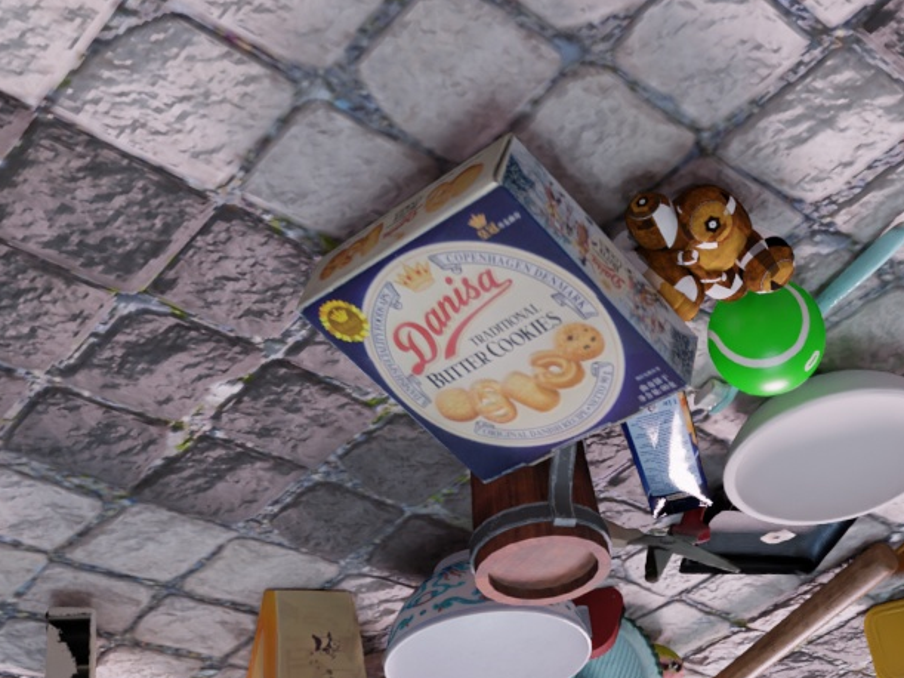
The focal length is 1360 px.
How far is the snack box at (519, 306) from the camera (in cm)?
67.4
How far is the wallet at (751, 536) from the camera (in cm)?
97.5
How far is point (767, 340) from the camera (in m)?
0.716
